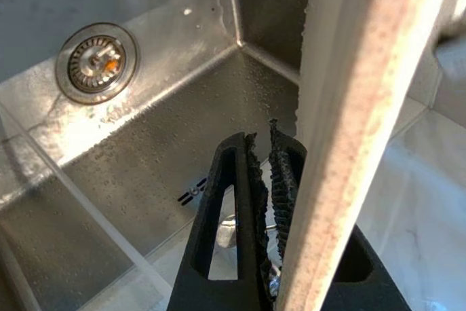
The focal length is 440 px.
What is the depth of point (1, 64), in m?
0.504
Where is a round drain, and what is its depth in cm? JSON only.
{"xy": [95, 64], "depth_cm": 58.9}
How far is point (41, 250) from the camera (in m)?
0.566
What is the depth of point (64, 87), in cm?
57.6
